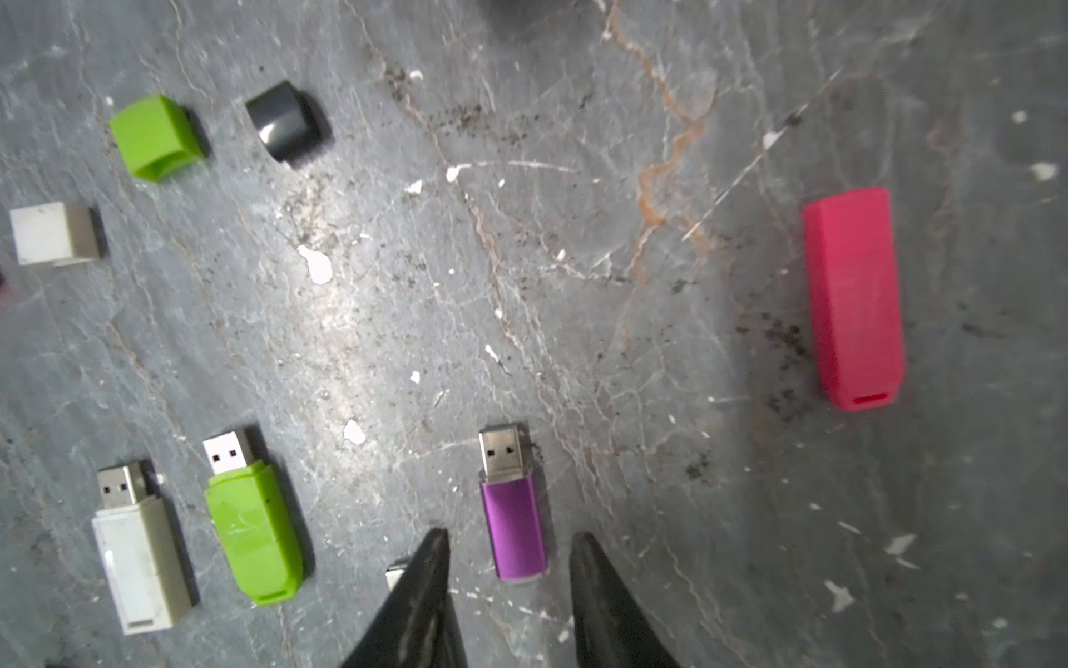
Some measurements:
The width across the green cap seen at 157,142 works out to 2.1 cm.
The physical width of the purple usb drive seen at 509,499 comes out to 1.6 cm.
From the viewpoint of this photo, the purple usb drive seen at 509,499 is 11.9 cm away.
